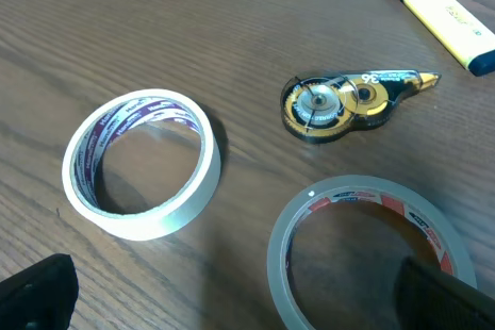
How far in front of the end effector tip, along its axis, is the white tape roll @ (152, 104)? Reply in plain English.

Along where the gripper points, the separation between its tips and the white tape roll @ (152, 104) is 0.146 meters.

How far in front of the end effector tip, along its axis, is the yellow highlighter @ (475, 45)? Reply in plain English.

Along where the gripper points, the separation between its tips and the yellow highlighter @ (475, 45) is 0.153 meters.

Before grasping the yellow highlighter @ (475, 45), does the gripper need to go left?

No

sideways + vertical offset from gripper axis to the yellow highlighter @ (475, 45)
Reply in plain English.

The alignment correction needed for the yellow highlighter @ (475, 45) in the gripper's own frame is 0.154 meters to the right and 0.037 meters up.

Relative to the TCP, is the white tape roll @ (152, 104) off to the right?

No

